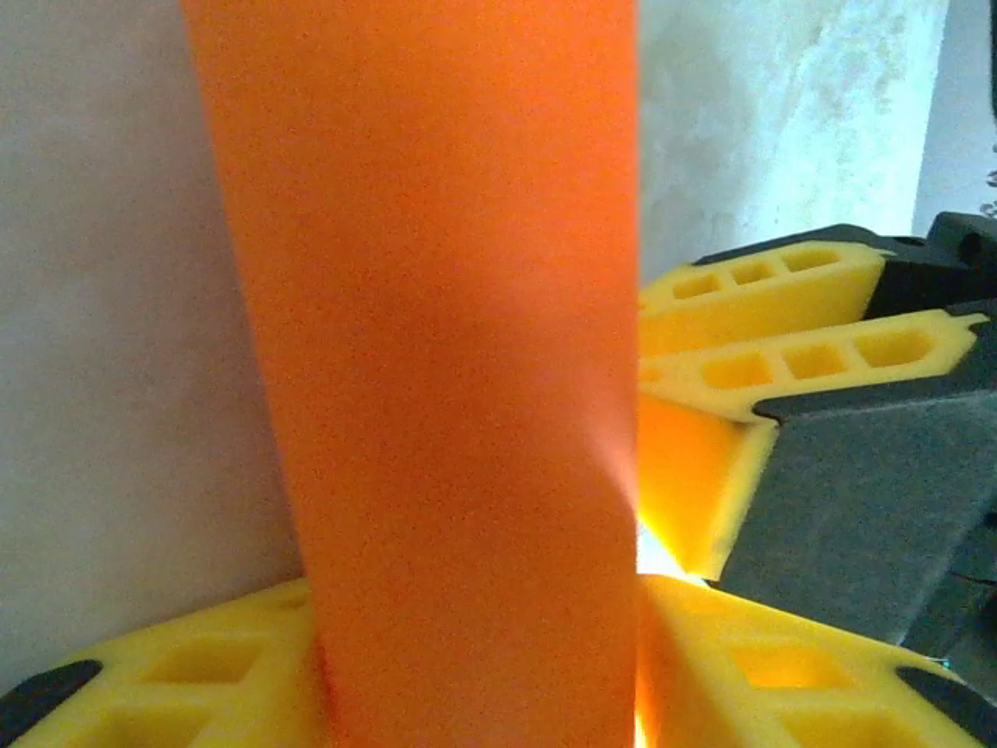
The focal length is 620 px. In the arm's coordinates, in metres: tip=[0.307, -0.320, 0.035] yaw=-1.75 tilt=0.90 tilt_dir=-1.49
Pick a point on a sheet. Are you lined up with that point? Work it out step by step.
Sheet: pixel (436, 312)
Going straight down, the gripper lands at: (493, 602)
Gap right in the picture ≈ -0.024 m
Gap up in the picture ≈ 0.048 m
Picture right, in the arm's axes = (cos(yaw), sin(yaw)) = (cos(-1.75), sin(-1.75)) = (-0.178, -0.984)
Picture up, in the arm's axes = (-sin(yaw), cos(yaw)) = (0.984, -0.178)
Move = gap right × picture right + gap up × picture up = -0.024 × (-0.178, -0.984) + 0.048 × (0.984, -0.178) = (0.052, 0.015) m
Target = tip + move = (0.307, -0.320) + (0.052, 0.015) = (0.359, -0.305) m
Length of the move = √(0.052² + 0.015²) = 0.054 m
Lined up (within 0.02 m)? 0.054 ≥ 0.02, so no
